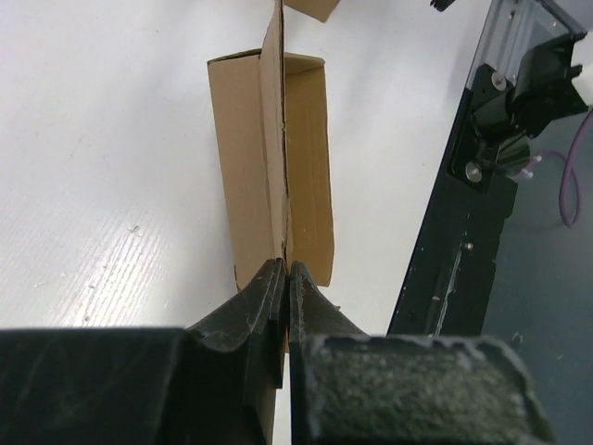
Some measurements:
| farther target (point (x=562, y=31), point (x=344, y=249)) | point (x=562, y=31) |
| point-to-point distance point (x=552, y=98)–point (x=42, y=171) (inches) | 21.0 |
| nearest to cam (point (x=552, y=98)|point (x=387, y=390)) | point (x=387, y=390) |
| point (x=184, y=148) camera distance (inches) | 14.7 |
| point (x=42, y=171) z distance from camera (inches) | 12.8 |
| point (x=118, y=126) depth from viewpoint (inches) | 13.9 |
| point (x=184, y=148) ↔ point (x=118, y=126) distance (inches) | 2.6 |
